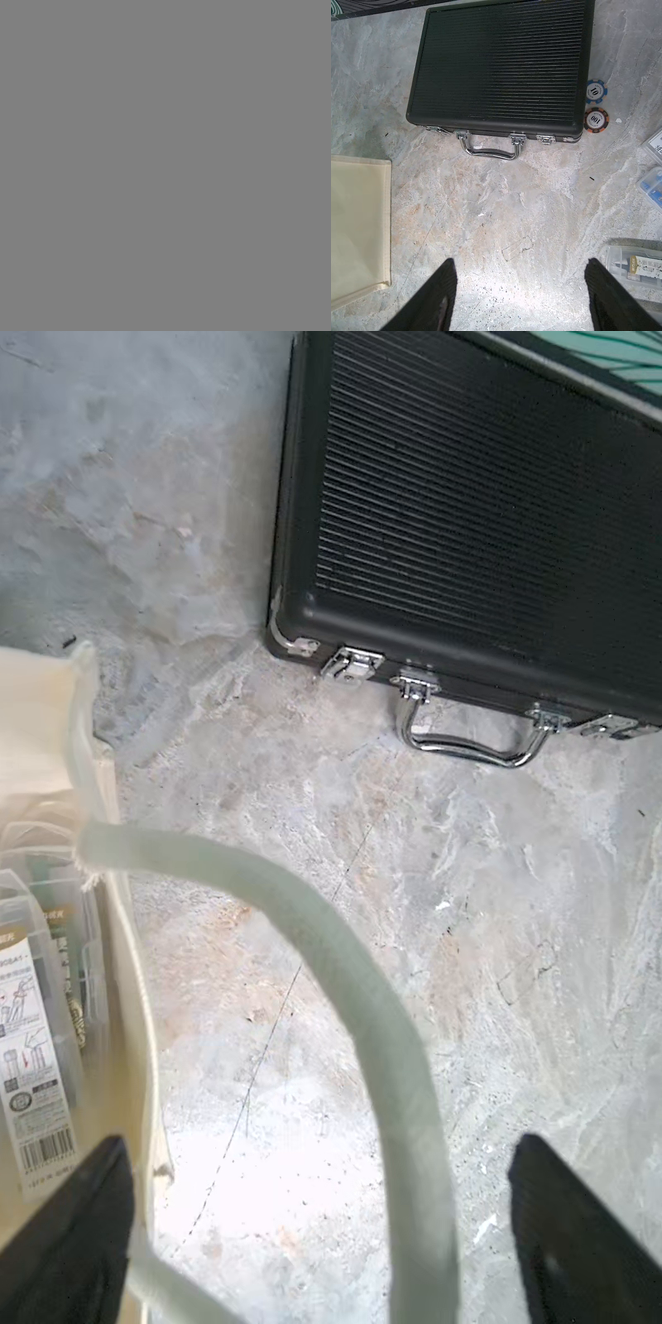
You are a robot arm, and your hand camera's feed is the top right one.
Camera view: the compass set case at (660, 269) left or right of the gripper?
right

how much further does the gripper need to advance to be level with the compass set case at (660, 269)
4.3 inches

